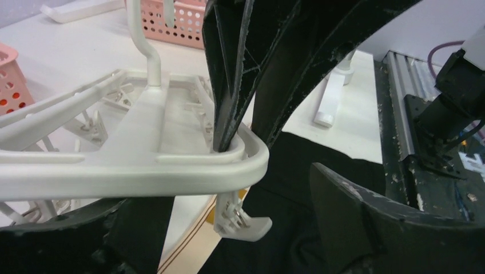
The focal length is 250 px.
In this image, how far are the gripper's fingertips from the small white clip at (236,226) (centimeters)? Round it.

Approx. 3 cm

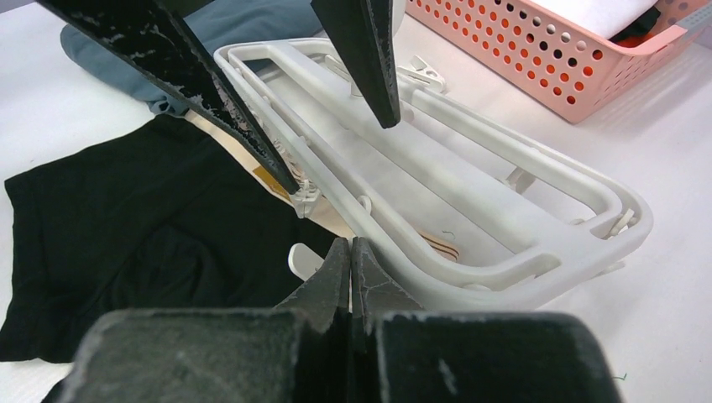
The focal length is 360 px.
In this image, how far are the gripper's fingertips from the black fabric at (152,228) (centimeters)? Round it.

Approx. 20 cm

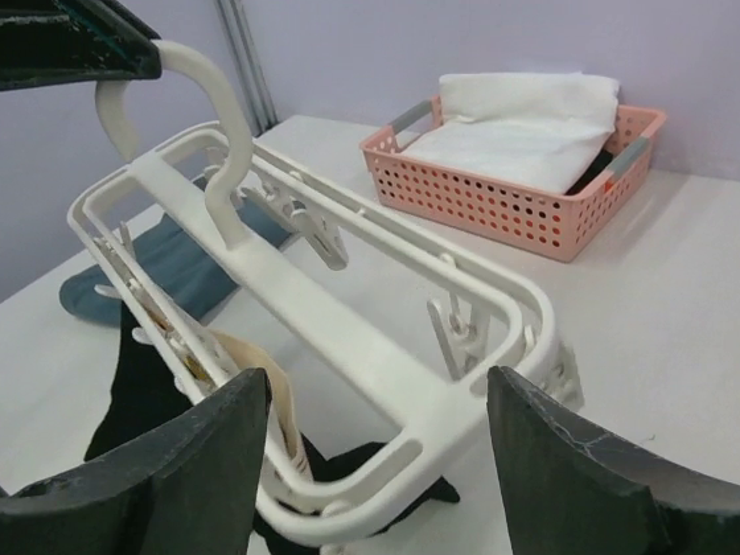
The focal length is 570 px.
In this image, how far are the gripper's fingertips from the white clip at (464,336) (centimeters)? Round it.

Approx. 12 cm

